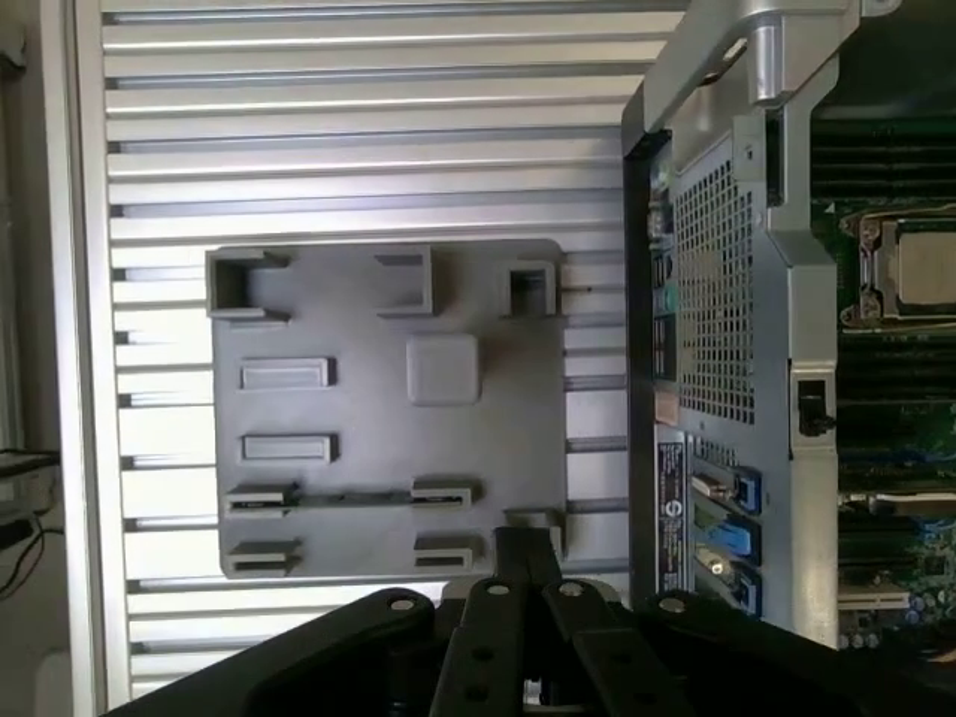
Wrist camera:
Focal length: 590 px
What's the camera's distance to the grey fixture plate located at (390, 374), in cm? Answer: 36.4
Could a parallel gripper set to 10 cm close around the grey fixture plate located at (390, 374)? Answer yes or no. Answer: No.
